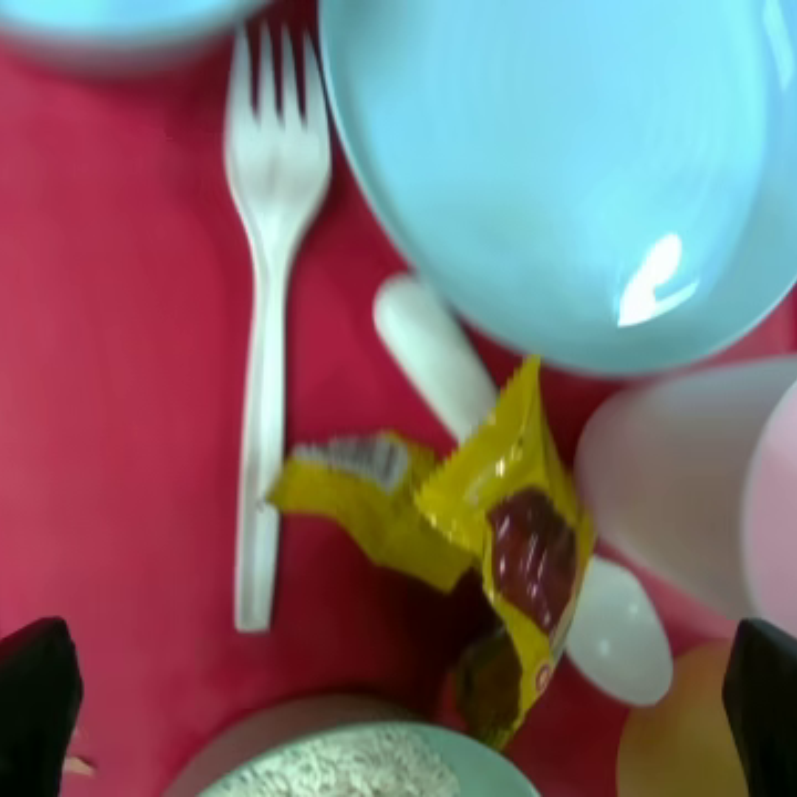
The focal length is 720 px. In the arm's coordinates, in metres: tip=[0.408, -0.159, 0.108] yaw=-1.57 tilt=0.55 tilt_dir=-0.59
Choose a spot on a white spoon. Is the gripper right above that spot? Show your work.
White spoon: pixel (616, 643)
Spot straight below the gripper: (277, 518)
Error right in the image ≈ 0.110 m
Error up in the image ≈ -0.046 m
Image right, in the arm's axes = (cos(yaw), sin(yaw)) = (cos(-1.57), sin(-1.57)) = (0.001, -1.000)
Image up, in the arm's axes = (-sin(yaw), cos(yaw)) = (1.000, 0.001)
Move = error right × image right + error up × image up = 0.110 × (0.001, -1.000) + (-0.046) × (1.000, 0.001) = (-0.046, -0.110) m
New position = tip + move = (0.408, -0.159) + (-0.046, -0.110) = (0.362, -0.269) m
Distance to move = √((-0.046)² + (-0.110)²) = 0.119 m
Lined up (within 0.02 m)? 0.119 ≥ 0.02, so no
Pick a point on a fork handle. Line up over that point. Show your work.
Fork handle: pixel (262, 430)
Spot straight below the gripper: (277, 518)
Error right in the image ≈ -0.005 m
Error up in the image ≈ 0.024 m
Image right, in the arm's axes = (cos(yaw), sin(yaw)) = (cos(-1.57), sin(-1.57)) = (0.001, -1.000)
Image up, in the arm's axes = (-sin(yaw), cos(yaw)) = (1.000, 0.001)
Move = error right × image right + error up × image up = -0.005 × (0.001, -1.000) + 0.024 × (1.000, 0.001) = (0.024, 0.005) m
New position = tip + move = (0.408, -0.159) + (0.024, 0.005) = (0.432, -0.154) m
Distance to move = √(0.024² + 0.005²) = 0.025 m
Already lined up (within 0.02 m)? 0.025 ≥ 0.02, so no
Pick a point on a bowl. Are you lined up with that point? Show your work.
Bowl: pixel (596, 142)
Spot straight below the gripper: (277, 518)
Error right in the image ≈ 0.102 m
Error up in the image ≈ 0.117 m
Image right, in the arm's axes = (cos(yaw), sin(yaw)) = (cos(-1.57), sin(-1.57)) = (0.001, -1.000)
Image up, in the arm's axes = (-sin(yaw), cos(yaw)) = (1.000, 0.001)
Move = error right × image right + error up × image up = 0.102 × (0.001, -1.000) + 0.117 × (1.000, 0.001) = (0.117, -0.102) m
New position = tip + move = (0.408, -0.159) + (0.117, -0.102) = (0.525, -0.261) m
Distance to move = √(0.117² + (-0.102)²) = 0.155 m
Lined up (within 0.02 m)? 0.155 ≥ 0.02, so no
